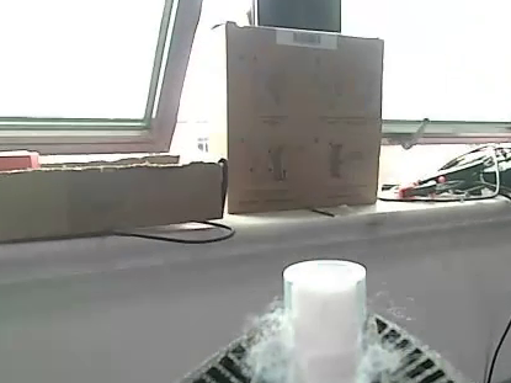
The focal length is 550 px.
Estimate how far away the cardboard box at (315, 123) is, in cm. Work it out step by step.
True size ≈ 18.8 cm
Edges: (216, 117), (380, 127)
Size in pixels = √((380 - 216)² + (127 - 117)²) = 164 px
Distance = focal length × true size / size in pixels = 550 × 18.8 / 164 = 63.0 cm
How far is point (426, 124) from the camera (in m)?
1.386
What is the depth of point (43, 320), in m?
0.450
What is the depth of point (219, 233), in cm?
50.2
